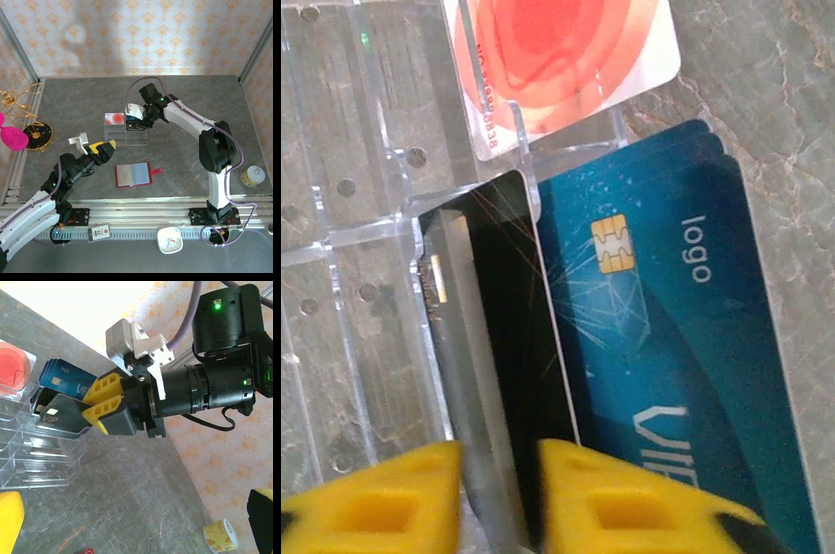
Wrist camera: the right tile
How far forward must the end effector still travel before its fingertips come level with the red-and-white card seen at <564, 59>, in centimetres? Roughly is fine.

4 centimetres.

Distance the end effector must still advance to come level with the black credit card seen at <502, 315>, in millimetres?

24 millimetres.

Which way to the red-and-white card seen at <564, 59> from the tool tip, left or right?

Right.

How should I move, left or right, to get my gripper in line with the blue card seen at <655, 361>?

Right.

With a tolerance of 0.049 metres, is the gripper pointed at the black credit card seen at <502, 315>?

Yes.

